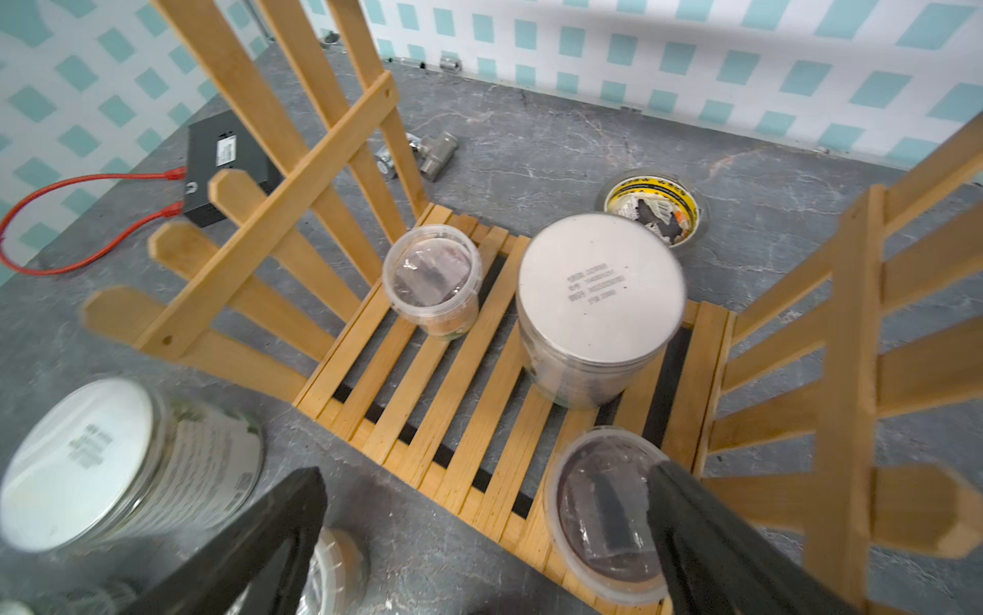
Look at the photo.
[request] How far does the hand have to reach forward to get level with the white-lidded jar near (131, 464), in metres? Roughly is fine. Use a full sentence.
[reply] Ignoring sideways offset, the white-lidded jar near (131, 464) is ahead of the fingertips along the approach axis by 0.07 metres.
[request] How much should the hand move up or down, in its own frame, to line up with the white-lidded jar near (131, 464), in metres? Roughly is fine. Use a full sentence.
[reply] The up/down offset of the white-lidded jar near (131, 464) from the tool axis, in the gripper's own frame, is 0.07 metres down.
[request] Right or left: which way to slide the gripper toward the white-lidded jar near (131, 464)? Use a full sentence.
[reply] In the photo, the white-lidded jar near (131, 464) is found to the left of the gripper.
